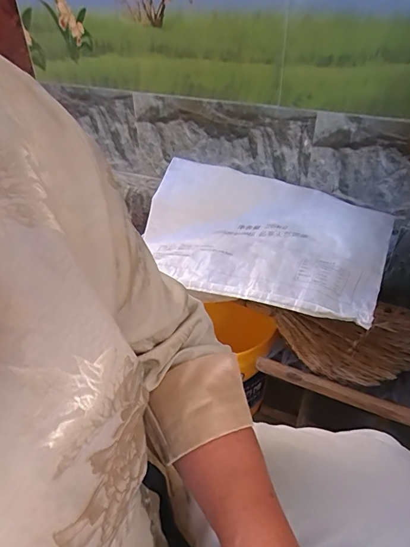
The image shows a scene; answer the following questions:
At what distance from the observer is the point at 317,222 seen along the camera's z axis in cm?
72.6

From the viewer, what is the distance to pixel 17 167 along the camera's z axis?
0.172 m

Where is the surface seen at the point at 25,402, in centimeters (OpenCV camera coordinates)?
(-7.0, 5.0, 15.3)

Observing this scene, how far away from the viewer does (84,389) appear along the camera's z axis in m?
0.164

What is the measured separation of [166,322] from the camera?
0.290 meters

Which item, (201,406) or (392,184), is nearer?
(201,406)

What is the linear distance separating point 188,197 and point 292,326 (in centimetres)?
35.7

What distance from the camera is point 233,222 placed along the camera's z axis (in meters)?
0.817

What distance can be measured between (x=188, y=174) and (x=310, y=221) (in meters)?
0.296

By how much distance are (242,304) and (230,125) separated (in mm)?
369

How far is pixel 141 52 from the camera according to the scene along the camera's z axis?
80.7 centimetres

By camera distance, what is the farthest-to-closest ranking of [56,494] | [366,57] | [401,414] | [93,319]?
[366,57] → [401,414] → [93,319] → [56,494]

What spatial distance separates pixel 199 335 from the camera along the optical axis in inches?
12.95

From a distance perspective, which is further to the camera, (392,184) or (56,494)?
(392,184)

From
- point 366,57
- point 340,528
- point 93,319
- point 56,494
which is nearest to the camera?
point 56,494

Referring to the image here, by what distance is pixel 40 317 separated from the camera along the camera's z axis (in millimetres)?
166

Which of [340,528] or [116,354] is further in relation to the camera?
[340,528]

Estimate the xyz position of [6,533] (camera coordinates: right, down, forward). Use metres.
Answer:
(-0.067, 0.088, 0.133)

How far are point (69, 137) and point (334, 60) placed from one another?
674mm

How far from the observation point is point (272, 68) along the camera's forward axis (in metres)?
0.724

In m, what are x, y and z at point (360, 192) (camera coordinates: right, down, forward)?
(0.309, -0.161, 0.782)

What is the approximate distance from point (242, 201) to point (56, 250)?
2.271 feet

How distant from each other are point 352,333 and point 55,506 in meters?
0.612
